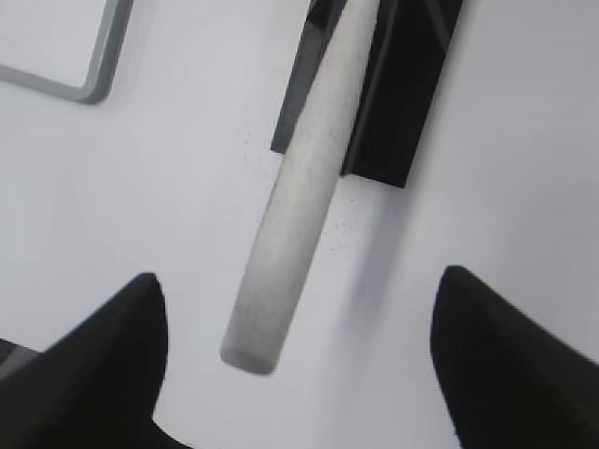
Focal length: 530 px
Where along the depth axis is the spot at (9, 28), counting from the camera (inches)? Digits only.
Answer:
12.2
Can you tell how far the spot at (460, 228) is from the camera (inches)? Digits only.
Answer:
11.7
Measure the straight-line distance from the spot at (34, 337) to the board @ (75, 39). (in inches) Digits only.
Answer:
7.2
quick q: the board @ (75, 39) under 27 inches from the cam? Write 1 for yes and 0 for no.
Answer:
1
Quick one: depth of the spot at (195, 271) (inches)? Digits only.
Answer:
12.6
